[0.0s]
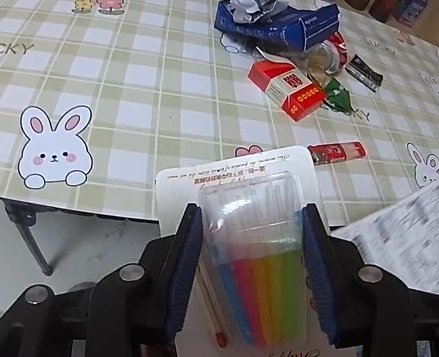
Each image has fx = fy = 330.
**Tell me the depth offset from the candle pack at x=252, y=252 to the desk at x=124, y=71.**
8.7 inches

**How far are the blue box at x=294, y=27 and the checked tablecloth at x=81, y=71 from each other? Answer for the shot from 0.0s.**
10.1 inches

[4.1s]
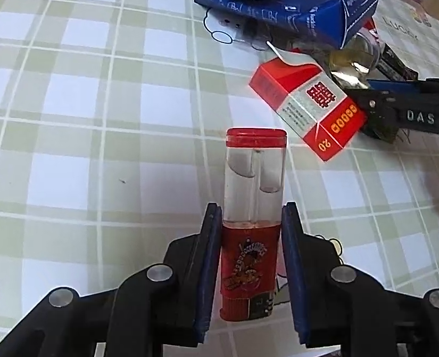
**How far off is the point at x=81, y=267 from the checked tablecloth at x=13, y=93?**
4.7 inches

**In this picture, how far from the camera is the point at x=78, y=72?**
8.0 inches

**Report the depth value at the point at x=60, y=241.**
6.2 inches

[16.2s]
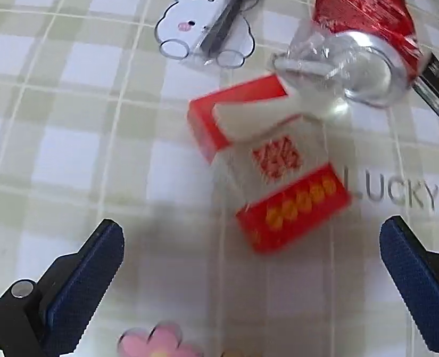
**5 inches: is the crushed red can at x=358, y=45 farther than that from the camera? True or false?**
true

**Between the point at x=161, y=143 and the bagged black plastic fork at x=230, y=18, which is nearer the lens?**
the point at x=161, y=143

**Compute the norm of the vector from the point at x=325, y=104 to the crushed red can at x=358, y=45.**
1.9 inches

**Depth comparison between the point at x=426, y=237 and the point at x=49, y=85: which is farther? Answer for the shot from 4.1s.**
the point at x=426, y=237

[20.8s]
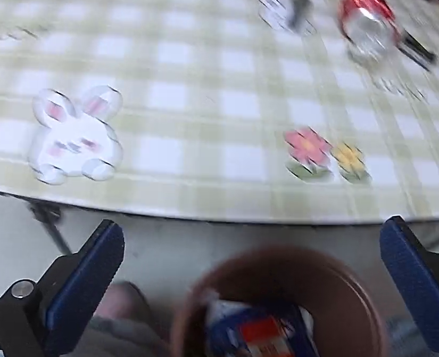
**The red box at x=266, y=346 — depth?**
17.5 inches

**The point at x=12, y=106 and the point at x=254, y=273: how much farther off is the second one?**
7.4 inches

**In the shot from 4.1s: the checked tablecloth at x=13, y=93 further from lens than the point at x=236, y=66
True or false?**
false

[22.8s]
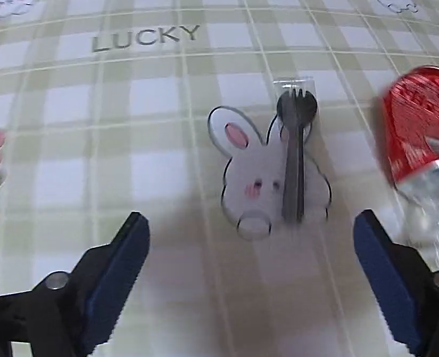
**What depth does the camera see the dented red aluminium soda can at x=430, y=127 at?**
7.7 inches

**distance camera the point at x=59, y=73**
8.9 inches

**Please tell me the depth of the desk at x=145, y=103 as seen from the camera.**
8.7 inches

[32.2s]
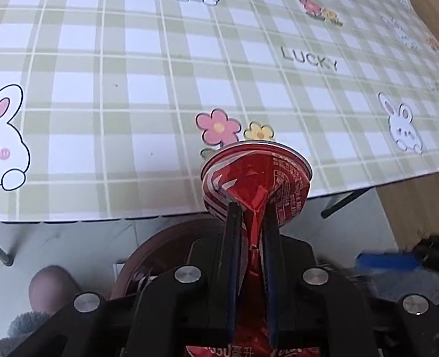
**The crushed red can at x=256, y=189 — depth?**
4.9 inches

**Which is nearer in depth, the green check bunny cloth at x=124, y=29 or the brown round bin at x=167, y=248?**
the green check bunny cloth

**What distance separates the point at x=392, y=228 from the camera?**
38.7 inches

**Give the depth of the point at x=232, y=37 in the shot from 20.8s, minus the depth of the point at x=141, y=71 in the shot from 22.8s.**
4.3 inches

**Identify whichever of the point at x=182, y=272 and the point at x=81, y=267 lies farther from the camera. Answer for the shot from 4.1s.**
the point at x=81, y=267

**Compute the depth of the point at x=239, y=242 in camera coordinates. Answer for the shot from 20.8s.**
29.5 inches

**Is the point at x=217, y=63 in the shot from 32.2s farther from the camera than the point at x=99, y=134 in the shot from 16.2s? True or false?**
true

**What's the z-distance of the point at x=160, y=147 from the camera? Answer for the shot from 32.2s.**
10.0 inches

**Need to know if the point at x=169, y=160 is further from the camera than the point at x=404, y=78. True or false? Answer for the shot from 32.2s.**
false

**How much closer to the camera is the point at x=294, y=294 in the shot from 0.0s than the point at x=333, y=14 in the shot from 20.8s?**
11.9 inches

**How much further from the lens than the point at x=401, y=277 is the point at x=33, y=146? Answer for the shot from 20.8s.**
5.4 inches

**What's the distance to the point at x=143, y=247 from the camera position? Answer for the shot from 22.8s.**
4.2 inches

